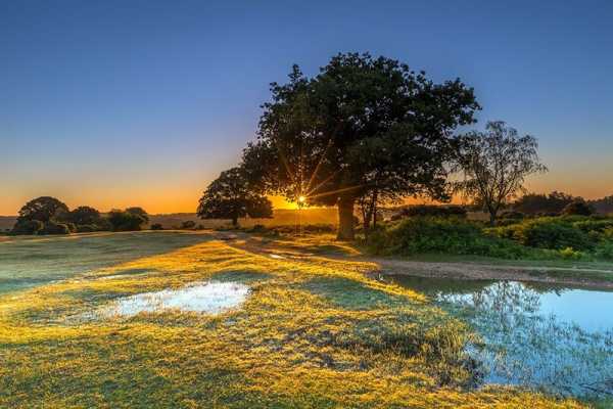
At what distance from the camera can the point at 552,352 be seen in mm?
6238

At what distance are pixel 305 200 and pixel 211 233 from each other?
799 inches

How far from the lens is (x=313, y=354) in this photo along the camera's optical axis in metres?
6.05

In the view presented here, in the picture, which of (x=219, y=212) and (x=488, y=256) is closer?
(x=488, y=256)

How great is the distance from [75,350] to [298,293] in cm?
579

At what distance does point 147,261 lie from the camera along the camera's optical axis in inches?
786

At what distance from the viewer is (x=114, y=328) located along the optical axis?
24.1ft

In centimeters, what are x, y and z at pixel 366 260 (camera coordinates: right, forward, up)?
(317, 1944, -295)

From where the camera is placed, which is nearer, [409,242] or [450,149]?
[409,242]

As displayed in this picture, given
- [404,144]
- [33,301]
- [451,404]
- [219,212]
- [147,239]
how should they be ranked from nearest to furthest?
1. [451,404]
2. [33,301]
3. [404,144]
4. [147,239]
5. [219,212]

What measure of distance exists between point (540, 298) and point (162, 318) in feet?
34.2

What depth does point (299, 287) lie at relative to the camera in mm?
11508

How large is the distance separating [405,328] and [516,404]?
301 centimetres

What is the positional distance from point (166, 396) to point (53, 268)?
56.4 ft

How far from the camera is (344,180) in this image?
91.8 feet

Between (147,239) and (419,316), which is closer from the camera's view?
(419,316)

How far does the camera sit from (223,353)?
19.5 feet

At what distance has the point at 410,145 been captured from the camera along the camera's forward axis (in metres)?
24.2

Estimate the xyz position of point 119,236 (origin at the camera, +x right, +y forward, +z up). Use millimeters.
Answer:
(-20249, 39594, -3476)

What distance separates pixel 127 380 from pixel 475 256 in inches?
717

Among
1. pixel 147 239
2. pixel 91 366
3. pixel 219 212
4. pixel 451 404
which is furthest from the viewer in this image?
pixel 219 212

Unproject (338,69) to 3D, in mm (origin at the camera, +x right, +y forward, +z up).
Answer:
(2449, 27891, 10299)

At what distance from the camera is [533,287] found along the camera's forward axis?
12.3 metres
